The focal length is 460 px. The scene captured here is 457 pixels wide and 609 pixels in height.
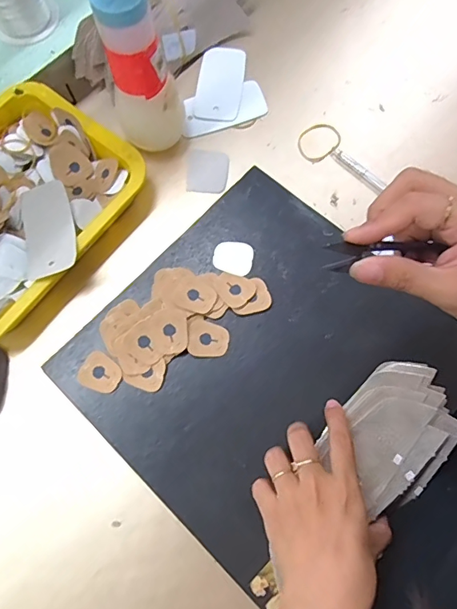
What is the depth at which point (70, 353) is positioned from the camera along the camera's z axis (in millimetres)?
436

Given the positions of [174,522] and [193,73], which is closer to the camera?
[174,522]

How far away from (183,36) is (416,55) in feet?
0.897

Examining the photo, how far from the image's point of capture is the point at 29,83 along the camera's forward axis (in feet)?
1.645

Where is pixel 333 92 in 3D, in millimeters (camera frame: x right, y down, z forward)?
(123, -249, 538)

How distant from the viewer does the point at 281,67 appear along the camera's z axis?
0.549 m

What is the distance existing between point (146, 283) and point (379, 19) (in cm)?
43.3

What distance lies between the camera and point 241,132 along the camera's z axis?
522mm

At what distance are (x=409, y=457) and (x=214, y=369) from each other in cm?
18.2

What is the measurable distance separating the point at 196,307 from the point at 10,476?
0.781 ft

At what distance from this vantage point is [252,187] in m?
0.482

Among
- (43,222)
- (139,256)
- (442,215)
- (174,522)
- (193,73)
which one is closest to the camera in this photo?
(442,215)

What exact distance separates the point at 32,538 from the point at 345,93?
1.870 feet

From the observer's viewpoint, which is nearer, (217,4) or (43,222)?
(43,222)

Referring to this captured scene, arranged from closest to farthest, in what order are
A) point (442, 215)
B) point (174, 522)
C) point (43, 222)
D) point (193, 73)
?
point (442, 215), point (174, 522), point (43, 222), point (193, 73)

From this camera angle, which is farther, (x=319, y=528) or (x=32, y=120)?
(x=32, y=120)

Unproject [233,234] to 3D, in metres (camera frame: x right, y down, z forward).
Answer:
(0.006, -0.072, 0.469)

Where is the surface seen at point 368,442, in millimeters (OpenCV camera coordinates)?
(116, 115, 382)

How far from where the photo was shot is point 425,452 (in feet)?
1.248

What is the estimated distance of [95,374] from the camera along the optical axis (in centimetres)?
43.0

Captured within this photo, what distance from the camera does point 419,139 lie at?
525 mm

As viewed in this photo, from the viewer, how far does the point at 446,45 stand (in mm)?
548

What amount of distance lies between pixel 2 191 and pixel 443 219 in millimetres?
421
